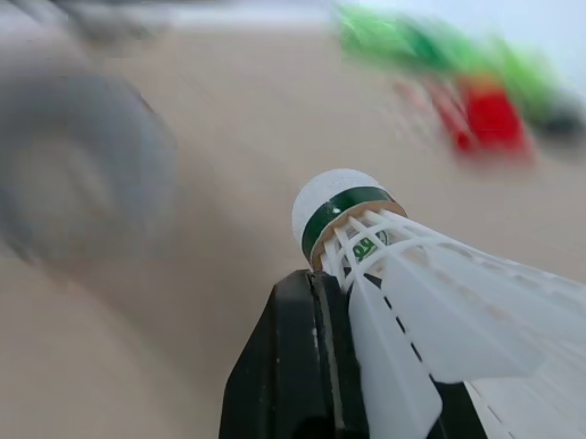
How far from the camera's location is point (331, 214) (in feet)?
0.33

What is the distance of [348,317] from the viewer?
2.82 inches

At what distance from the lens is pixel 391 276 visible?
0.08 m

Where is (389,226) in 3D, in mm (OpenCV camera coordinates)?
(19, 2, 91)

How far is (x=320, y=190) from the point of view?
108 mm

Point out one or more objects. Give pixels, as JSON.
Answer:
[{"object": "shuttlecock", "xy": [412, 298]}]

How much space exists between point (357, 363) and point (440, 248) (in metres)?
0.03

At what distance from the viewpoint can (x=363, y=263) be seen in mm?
81

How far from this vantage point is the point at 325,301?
0.232 ft

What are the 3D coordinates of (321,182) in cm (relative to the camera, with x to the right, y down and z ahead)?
(0.7, -0.9, 11.0)

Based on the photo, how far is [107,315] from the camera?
0.834 ft

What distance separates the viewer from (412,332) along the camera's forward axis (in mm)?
66
